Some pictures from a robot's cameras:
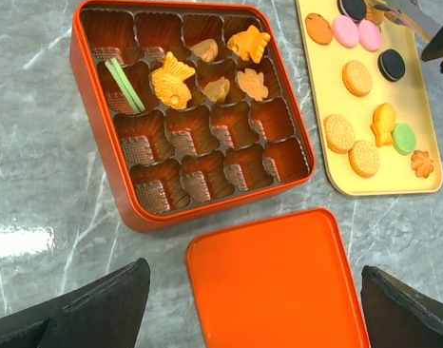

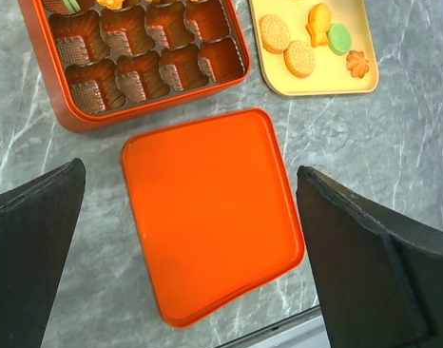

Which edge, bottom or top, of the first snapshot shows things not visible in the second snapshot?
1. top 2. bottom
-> 1. top
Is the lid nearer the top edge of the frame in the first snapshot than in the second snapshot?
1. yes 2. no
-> 2. no
